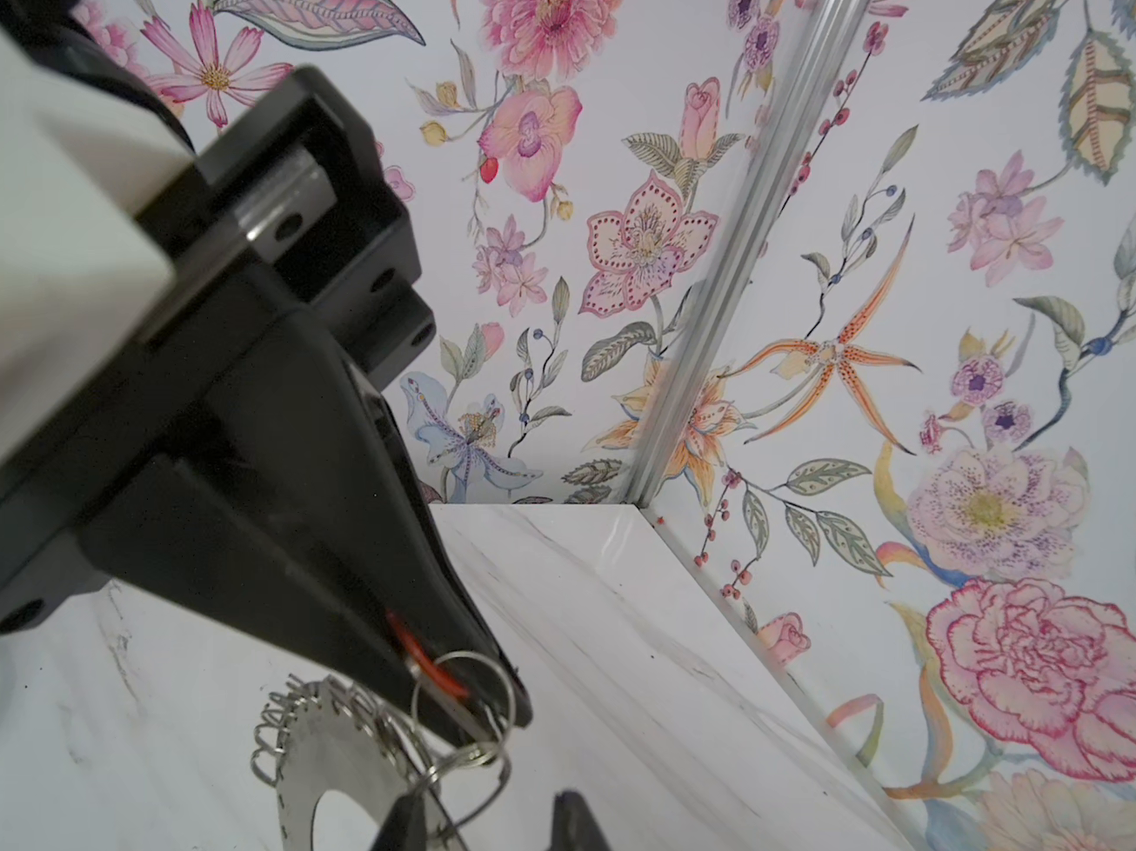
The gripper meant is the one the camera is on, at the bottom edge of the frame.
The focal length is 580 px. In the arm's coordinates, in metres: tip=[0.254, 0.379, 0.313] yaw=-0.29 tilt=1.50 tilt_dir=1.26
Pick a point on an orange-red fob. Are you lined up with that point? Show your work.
Orange-red fob: at (444, 680)
Where the gripper would land if lowered straight down: below the image
Gap right in the image ~ -0.008 m
Gap up in the image ~ 0.017 m
Image right, in the arm's axes = (cos(yaw), sin(yaw)) = (cos(-0.29), sin(-0.29)) = (0.958, -0.286)
Image up, in the arm's axes = (-sin(yaw), cos(yaw)) = (0.286, 0.958)
Move = gap right * image right + gap up * image up = -0.008 * (0.958, -0.286) + 0.017 * (0.286, 0.958) = (-0.003, 0.019) m
Target = tip + move = (0.254, 0.379) + (-0.003, 0.019) = (0.251, 0.398) m
Length of the move = sqrt((-0.003)**2 + 0.019**2) = 0.019 m
Lined up (within 0.02 m)? 0.019 < 0.02, so yes
